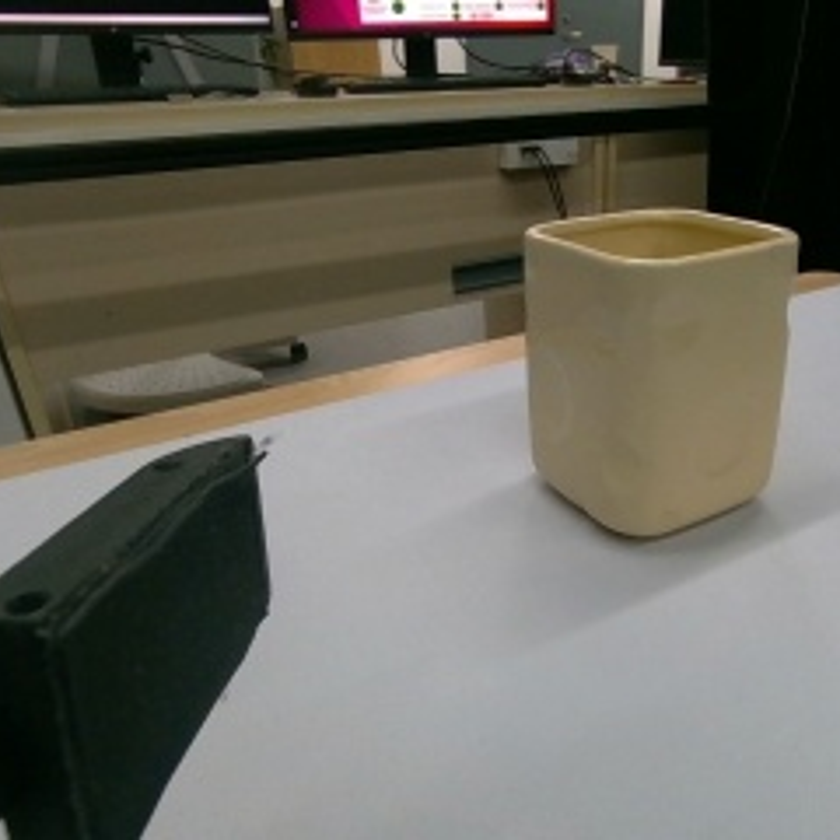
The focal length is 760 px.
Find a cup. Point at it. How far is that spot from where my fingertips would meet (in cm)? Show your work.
Where the fingertips would meet: at (597, 470), depth: about 11.4 cm
Cup: at (659, 369), depth: about 25.5 cm
Ahead = object depth - fingertip depth = 25.5 - 11.4 = 14.1 cm
Right of the fingertips: about 3.3 cm
Down from the fingertips: about -2.5 cm
Distance = sqrt(ahead^2 + right^2 + down^2) = sqrt(14.1^2 + 3.3^2 + (-2.5)^2) = 14.7 cm
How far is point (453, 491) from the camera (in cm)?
33.3
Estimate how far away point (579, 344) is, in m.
0.27
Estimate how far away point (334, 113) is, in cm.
129.1
